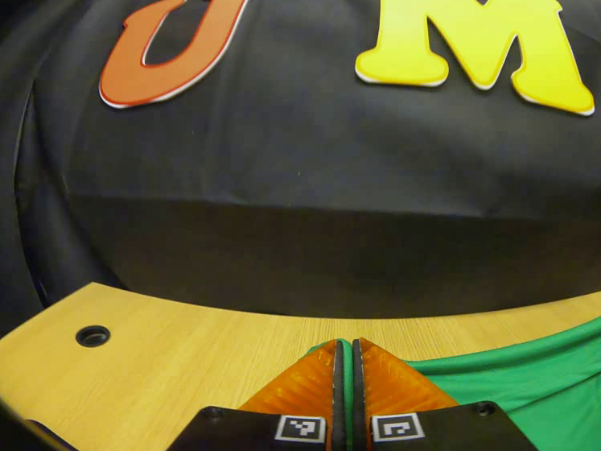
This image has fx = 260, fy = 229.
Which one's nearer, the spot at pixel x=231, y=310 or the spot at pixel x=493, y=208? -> spot at pixel x=493, y=208
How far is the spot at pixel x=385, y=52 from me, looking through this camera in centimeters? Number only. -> 21.2
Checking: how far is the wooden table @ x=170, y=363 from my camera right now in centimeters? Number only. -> 23.3
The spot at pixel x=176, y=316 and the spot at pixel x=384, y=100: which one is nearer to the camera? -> spot at pixel x=384, y=100
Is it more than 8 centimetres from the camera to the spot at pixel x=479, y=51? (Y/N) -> Y
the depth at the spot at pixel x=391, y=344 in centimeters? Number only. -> 26.6
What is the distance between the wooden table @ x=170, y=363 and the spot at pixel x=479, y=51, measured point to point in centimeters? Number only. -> 56.4
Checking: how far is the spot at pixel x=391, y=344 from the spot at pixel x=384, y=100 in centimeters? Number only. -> 31.7
